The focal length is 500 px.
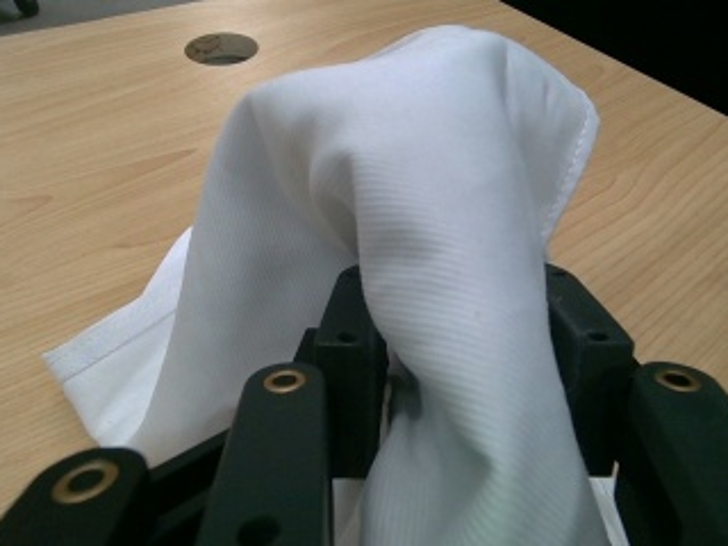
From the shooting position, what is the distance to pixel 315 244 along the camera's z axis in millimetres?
110

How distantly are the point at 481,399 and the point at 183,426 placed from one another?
94 mm

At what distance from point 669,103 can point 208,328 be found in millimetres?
355

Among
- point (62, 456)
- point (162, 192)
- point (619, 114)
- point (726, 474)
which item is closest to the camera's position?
point (726, 474)

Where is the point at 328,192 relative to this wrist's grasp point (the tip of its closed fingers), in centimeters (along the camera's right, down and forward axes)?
(-2.4, -2.1, -2.6)

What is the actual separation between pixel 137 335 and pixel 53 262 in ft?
0.223

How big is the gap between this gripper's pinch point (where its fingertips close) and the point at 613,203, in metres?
0.191

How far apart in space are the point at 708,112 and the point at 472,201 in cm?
35.1

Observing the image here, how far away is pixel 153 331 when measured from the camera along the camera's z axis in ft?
0.613

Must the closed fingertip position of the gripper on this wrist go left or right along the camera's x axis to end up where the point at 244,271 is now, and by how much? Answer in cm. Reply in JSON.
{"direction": "left", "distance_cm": 4.4}

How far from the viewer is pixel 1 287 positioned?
8.32 inches

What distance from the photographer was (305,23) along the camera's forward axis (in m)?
0.387

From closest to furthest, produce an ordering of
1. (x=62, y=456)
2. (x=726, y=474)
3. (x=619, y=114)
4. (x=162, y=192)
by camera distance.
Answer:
(x=726, y=474) < (x=62, y=456) < (x=162, y=192) < (x=619, y=114)

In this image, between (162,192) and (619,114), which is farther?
(619,114)

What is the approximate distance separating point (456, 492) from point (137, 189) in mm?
235

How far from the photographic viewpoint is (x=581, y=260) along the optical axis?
22.9cm

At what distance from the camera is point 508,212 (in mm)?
76

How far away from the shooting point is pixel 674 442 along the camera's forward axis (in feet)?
0.189

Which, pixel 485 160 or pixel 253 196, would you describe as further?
pixel 253 196

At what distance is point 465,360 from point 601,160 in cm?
26.1

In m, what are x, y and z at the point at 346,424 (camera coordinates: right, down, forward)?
(-0.003, 0.024, 0.079)

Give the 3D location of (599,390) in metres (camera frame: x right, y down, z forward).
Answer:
(0.037, 0.019, 0.076)

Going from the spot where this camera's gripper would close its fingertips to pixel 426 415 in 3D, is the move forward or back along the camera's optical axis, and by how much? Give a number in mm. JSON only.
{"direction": "back", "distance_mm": 33}

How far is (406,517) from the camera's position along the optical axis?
7.4 centimetres

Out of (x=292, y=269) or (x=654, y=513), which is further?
(x=292, y=269)

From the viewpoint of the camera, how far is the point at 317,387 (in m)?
0.071

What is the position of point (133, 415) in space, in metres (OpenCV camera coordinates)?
(-0.077, 0.048, 0.171)
